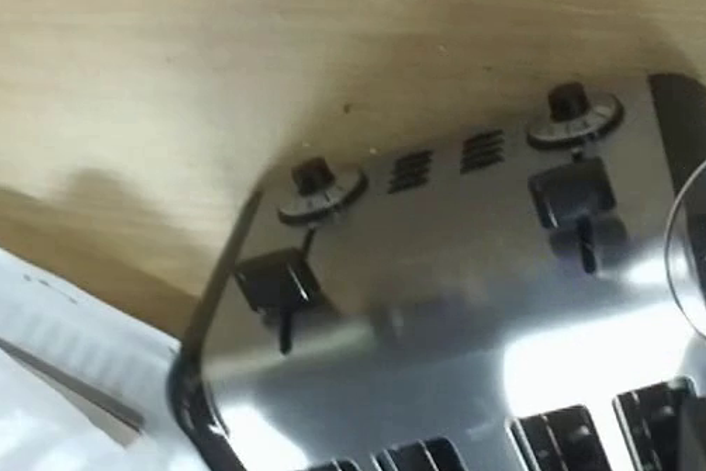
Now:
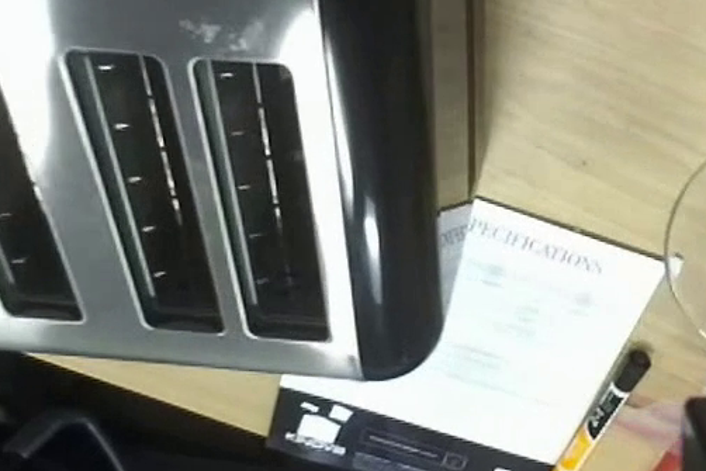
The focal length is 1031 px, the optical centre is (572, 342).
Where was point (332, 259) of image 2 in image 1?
out of view
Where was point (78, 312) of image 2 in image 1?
out of view
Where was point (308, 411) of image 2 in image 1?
out of view
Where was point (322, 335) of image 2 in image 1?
out of view
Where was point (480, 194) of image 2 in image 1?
out of view
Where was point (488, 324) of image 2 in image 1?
out of view
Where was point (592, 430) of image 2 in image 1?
out of view
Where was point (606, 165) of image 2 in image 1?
out of view
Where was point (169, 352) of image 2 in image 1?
out of view
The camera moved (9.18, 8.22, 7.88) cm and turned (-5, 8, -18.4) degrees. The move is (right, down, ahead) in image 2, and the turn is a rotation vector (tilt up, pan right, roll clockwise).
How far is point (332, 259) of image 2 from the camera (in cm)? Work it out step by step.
In image 1: out of view, so can't triangulate
Depth ≈ 44.0 cm
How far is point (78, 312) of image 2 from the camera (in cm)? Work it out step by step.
In image 1: out of view, so can't triangulate
Depth ≈ 47.9 cm
